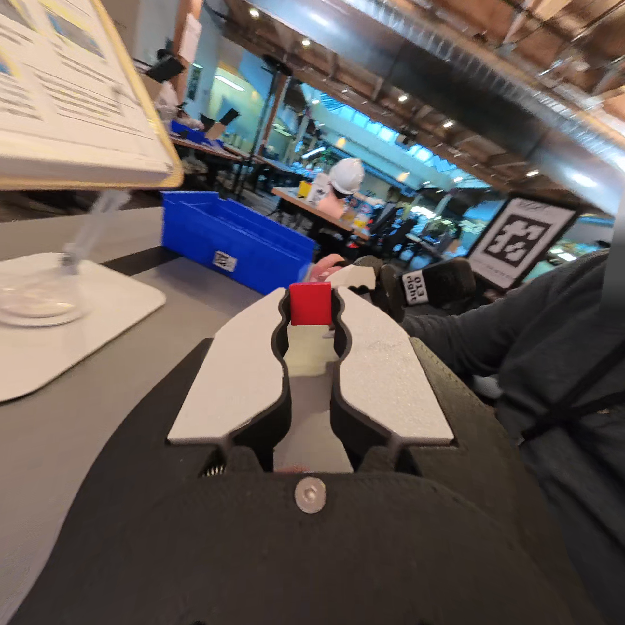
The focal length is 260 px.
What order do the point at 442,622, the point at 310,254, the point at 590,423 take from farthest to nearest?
the point at 310,254, the point at 590,423, the point at 442,622

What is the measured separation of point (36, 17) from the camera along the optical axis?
0.220 meters

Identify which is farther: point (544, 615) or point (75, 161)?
point (75, 161)

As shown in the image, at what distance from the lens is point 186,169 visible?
3861 mm

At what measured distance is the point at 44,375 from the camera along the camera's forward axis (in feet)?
0.747

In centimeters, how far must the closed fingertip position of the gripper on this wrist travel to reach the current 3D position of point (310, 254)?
55.6

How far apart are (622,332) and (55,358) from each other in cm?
58.9

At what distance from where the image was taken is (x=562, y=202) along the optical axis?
0.777m

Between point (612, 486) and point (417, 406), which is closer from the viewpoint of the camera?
point (417, 406)

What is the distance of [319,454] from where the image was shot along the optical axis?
0.285 m

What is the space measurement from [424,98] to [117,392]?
4742mm

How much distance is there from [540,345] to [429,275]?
214 millimetres

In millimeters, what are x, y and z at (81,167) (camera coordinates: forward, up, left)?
(204, 113, 180)

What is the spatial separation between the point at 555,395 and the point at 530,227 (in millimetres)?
748

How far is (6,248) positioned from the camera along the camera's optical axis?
338 mm

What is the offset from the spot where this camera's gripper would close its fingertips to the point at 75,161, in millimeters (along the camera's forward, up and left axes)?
(52, 101, 176)

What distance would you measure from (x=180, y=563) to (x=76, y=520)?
0.081ft

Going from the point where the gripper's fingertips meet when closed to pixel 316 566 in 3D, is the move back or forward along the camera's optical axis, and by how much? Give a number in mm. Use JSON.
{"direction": "back", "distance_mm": 102}

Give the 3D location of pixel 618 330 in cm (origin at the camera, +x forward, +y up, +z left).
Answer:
(29.8, -2.0, -34.7)

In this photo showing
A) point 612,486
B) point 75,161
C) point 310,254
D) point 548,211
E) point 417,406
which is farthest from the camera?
point 548,211

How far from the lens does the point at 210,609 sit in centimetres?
3.7

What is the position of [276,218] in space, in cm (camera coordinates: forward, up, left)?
(394.2, 141.2, 53.6)

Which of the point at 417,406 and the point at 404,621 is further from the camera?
the point at 417,406

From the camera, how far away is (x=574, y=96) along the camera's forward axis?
9.972 feet

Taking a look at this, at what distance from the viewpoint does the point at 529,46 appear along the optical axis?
10.129ft

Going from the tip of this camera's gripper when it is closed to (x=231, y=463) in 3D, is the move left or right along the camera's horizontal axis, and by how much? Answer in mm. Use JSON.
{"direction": "left", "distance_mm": 17}

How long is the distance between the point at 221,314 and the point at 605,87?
5090mm
